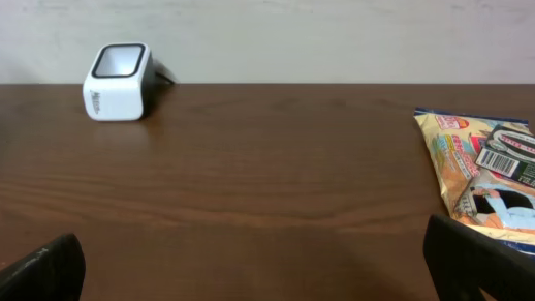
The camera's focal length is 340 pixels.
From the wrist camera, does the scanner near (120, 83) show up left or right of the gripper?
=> left
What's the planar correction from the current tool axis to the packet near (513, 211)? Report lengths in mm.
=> right: 228mm, down: 107mm
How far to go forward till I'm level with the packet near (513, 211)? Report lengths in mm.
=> approx. 158mm
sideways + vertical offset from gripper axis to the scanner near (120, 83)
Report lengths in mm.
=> left: 182mm, down: 66mm
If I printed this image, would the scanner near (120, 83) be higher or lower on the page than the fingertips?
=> higher
